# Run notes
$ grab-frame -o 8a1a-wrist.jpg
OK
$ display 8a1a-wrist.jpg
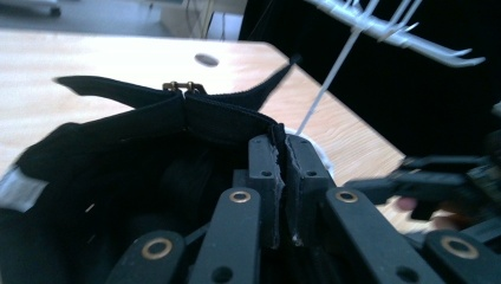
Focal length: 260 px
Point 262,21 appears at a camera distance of 1.350 meters.
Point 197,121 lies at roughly 0.126 meters from the camera.
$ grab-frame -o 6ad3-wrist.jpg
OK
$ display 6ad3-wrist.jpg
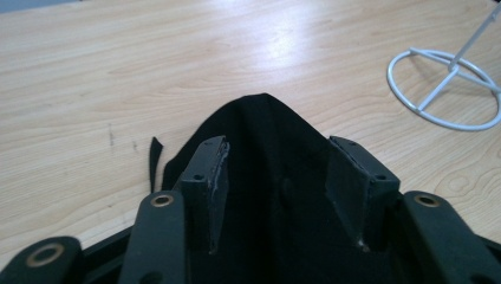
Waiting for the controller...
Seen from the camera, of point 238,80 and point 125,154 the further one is point 238,80.
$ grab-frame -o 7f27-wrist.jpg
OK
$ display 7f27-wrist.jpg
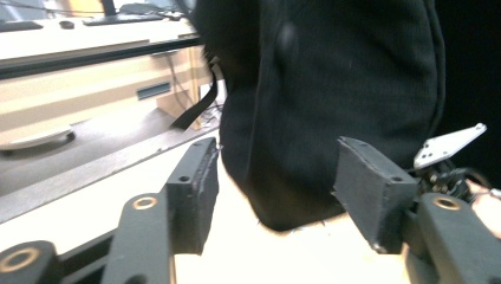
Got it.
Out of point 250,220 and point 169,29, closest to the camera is point 250,220.
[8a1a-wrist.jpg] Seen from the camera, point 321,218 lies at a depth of 0.077 meters.
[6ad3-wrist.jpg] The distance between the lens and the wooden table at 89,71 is 0.304 meters.
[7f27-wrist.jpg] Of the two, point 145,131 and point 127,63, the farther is point 145,131.
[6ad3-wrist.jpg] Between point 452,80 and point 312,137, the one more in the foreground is point 312,137.
